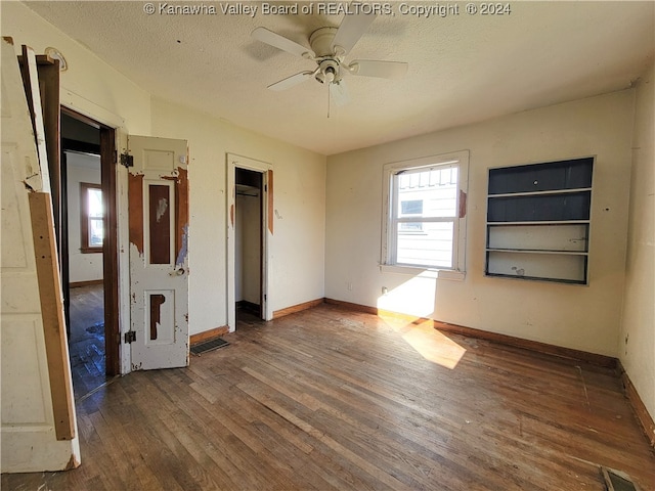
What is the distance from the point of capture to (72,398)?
1.46 metres

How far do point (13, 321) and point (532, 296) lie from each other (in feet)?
13.5

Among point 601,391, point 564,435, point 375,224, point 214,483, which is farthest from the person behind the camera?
point 375,224

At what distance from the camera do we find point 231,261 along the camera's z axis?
3383 mm

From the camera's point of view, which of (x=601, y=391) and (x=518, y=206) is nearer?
(x=601, y=391)

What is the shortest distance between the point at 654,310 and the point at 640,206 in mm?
933

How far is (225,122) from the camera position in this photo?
3.27 metres

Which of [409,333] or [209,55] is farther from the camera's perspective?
[409,333]

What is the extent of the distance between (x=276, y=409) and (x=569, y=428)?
1976mm

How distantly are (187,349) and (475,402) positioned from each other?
98.4 inches

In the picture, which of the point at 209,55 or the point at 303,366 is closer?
the point at 209,55

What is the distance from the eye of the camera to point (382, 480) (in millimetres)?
1421

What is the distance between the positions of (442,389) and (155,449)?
6.79 ft

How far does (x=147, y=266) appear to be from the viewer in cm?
246

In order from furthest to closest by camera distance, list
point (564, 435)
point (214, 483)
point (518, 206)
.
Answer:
point (518, 206) > point (564, 435) > point (214, 483)

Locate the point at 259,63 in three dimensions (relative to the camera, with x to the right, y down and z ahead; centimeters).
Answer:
(-53, -142, 213)

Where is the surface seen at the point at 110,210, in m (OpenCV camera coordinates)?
(-1.85, -0.30, 2.32)

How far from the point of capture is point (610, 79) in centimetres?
231

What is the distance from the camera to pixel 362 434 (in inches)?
68.7

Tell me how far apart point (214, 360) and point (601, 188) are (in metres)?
4.09

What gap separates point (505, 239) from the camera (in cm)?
313

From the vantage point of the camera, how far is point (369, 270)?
4.25 m

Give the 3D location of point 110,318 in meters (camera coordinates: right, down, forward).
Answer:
(-1.90, 0.64, 2.38)
